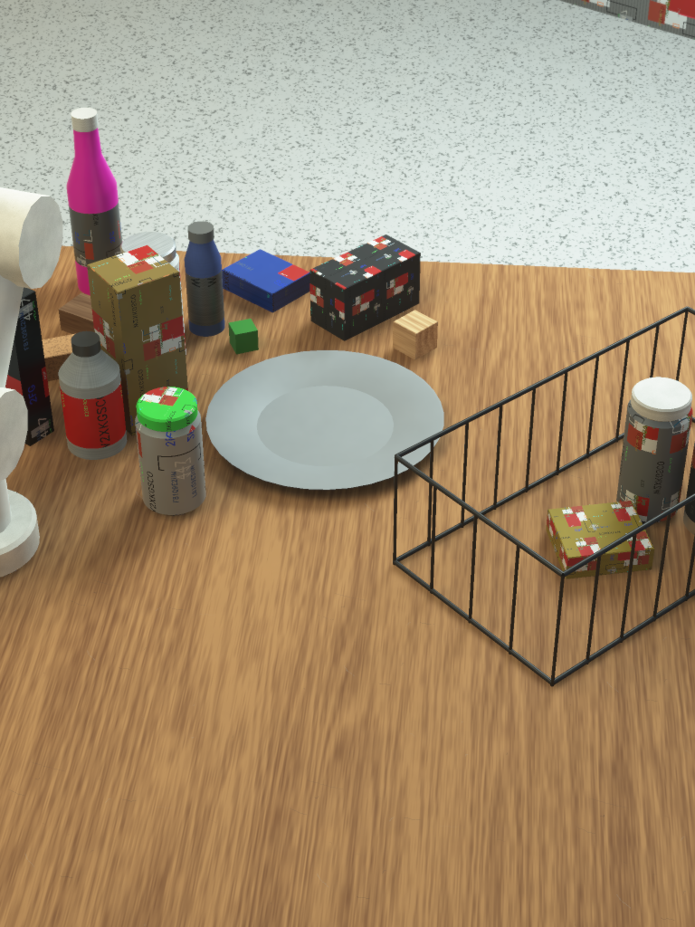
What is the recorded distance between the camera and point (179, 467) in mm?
1699

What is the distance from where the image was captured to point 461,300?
2.074 m

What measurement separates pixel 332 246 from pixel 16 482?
182.7 cm

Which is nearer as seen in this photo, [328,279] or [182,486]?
[182,486]

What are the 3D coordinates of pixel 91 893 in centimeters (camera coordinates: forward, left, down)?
(135.9, 20.6, 34.6)

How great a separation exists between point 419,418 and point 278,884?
0.641 metres

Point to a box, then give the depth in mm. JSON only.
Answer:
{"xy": [595, 532], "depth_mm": 1674}

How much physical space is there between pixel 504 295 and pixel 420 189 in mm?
1686

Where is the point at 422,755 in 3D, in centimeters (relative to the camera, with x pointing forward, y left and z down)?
(147.7, -6.5, 25.5)

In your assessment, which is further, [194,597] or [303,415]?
[303,415]

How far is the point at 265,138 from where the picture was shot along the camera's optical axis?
3.919 m

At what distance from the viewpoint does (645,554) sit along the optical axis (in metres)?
1.658

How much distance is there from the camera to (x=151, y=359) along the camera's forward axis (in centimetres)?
181.2

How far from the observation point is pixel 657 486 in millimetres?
1694

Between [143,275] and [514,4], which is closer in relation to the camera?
[143,275]

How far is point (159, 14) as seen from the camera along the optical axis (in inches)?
177.39

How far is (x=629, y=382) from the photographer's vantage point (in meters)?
1.932

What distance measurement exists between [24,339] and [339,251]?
5.906 ft
